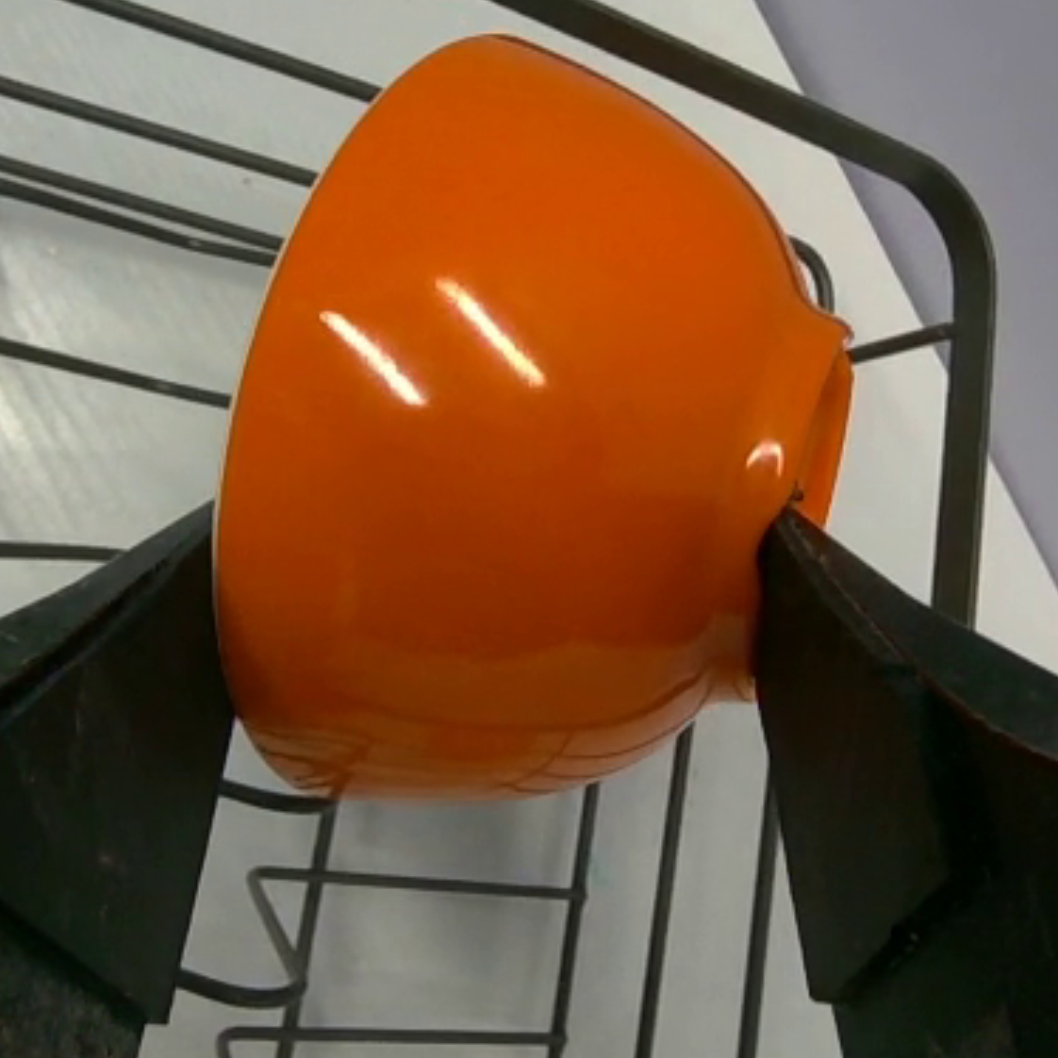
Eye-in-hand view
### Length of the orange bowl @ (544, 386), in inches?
3.6 inches

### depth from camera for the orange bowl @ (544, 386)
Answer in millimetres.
119 millimetres

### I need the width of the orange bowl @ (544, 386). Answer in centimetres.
6.2 centimetres

